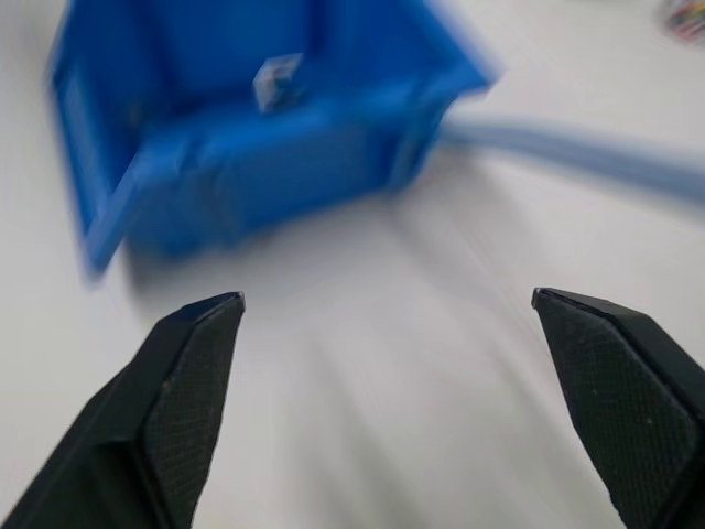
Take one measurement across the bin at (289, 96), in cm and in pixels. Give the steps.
True size ≈ 19.1 cm
Opposite edges: (64, 140), (478, 60)
Apparent size = sqrt((478 - 64)^2 + (140 - 60)^2) = 422 px
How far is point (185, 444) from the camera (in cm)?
6.7
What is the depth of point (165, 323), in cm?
7.8
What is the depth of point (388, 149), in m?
0.20
